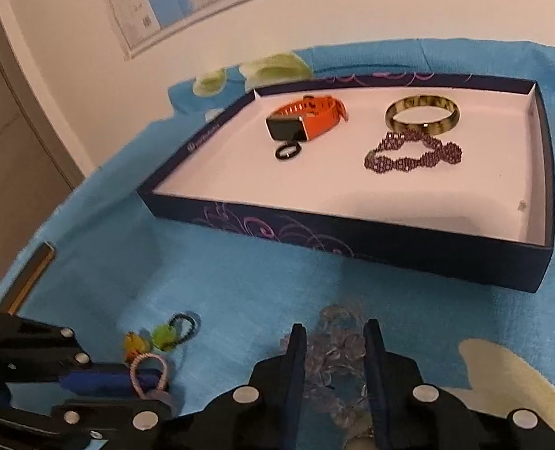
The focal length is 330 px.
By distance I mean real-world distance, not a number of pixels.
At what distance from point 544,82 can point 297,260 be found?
287 mm

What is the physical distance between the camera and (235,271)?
196 mm

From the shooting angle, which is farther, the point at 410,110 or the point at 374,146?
the point at 410,110

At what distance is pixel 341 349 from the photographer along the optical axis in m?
0.13

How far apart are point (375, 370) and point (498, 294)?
79mm

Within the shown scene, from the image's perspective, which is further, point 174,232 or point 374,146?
point 174,232

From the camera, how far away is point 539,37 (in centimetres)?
20.7

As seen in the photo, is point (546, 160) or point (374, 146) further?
point (374, 146)

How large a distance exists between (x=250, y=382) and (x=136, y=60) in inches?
28.01

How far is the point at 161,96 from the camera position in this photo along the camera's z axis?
63.5cm

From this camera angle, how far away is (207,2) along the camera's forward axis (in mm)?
409

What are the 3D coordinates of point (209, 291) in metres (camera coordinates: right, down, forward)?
(-0.041, 0.039, 0.192)

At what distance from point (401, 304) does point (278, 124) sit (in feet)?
0.64

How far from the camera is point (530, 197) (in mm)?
147

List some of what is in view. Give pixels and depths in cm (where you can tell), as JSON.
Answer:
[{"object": "purple bead chain", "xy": [414, 155]}, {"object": "orange watch", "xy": [307, 120], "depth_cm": 26.1}, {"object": "green bead", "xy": [173, 332], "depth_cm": 17.3}, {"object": "yellow charm", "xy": [135, 341], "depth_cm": 17.5}, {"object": "mottled bangle", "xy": [422, 113]}, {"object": "clear crystal bracelet", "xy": [336, 359]}]

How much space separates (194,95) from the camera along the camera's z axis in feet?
1.75

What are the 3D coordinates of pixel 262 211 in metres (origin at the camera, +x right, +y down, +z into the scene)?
(-0.008, -0.007, 0.181)

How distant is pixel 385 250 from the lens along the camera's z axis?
0.15 metres
